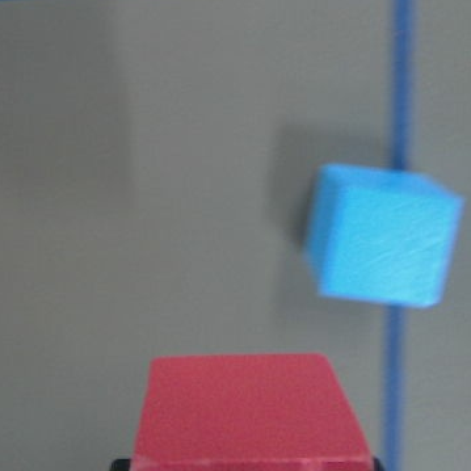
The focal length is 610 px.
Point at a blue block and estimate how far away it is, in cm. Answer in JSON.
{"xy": [383, 227], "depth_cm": 25.9}
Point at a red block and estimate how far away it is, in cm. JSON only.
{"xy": [221, 412], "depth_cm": 14.3}
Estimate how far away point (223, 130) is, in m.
0.301
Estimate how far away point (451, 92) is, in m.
0.297
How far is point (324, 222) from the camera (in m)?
0.281
